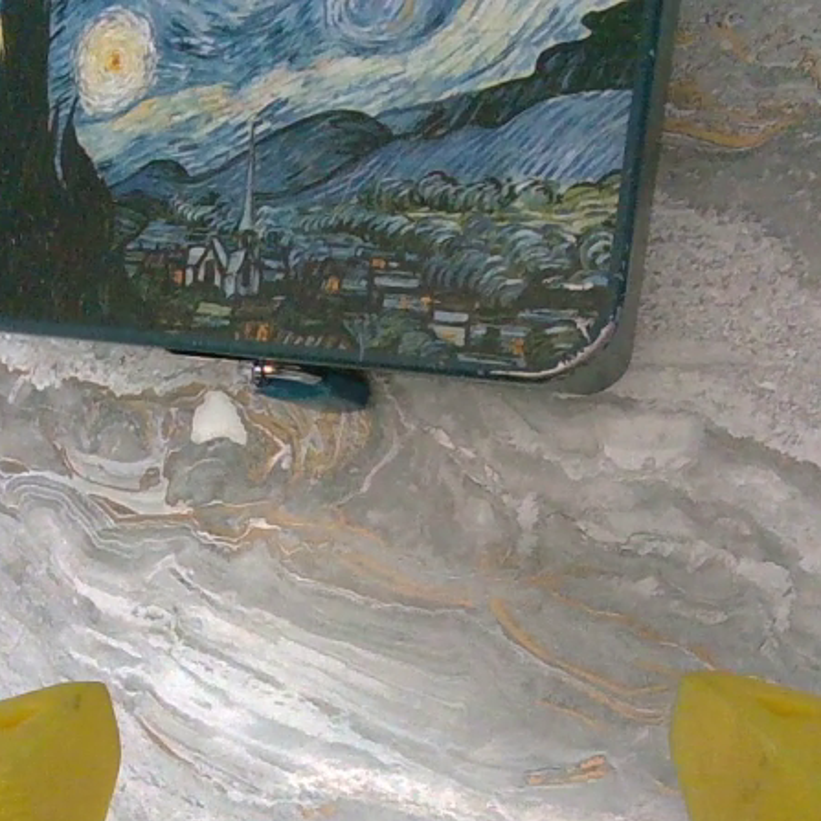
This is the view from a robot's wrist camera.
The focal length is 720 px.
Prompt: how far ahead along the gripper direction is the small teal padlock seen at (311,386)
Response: The approach depth from the fingertips to the small teal padlock seen at (311,386) is about 10.8 cm.

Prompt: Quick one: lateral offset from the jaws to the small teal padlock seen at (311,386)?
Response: Laterally, the small teal padlock seen at (311,386) lies away from the gripper tips by 2.0 cm left.

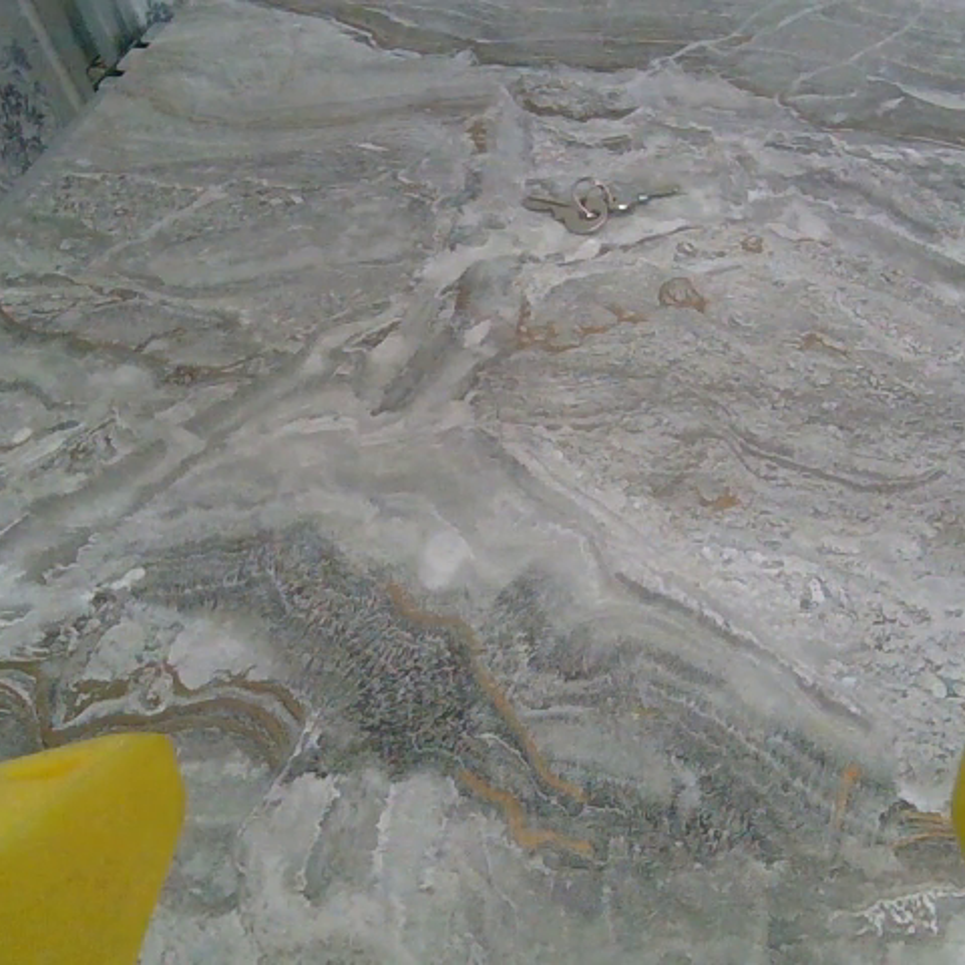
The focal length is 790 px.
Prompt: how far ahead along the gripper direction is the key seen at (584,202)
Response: The approach depth from the fingertips to the key seen at (584,202) is about 21.1 cm.

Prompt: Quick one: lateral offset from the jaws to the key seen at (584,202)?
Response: Laterally, the key seen at (584,202) lies away from the gripper tips by 0.7 cm right.

